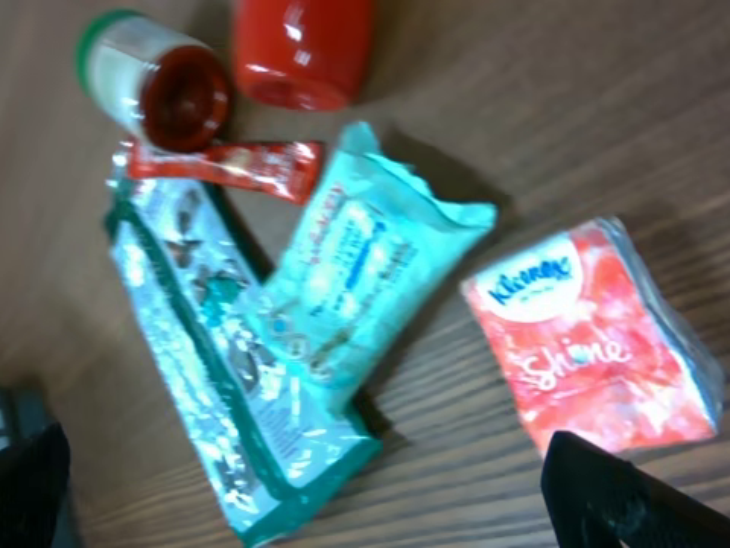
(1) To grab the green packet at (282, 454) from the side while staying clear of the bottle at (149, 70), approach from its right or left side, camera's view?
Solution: right
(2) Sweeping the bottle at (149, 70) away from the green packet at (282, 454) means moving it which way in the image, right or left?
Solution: left
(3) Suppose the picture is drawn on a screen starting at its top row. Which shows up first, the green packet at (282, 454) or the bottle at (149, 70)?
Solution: the bottle
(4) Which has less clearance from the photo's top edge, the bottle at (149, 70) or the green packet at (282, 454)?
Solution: the bottle
